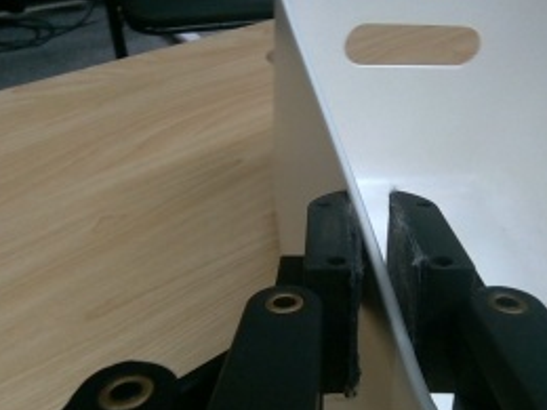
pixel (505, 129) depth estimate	28.1 centimeters
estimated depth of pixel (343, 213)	9.5 centimeters
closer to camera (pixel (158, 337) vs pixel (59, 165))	Pixel (158, 337)
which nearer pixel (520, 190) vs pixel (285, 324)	Pixel (285, 324)
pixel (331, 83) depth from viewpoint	26.3 centimeters
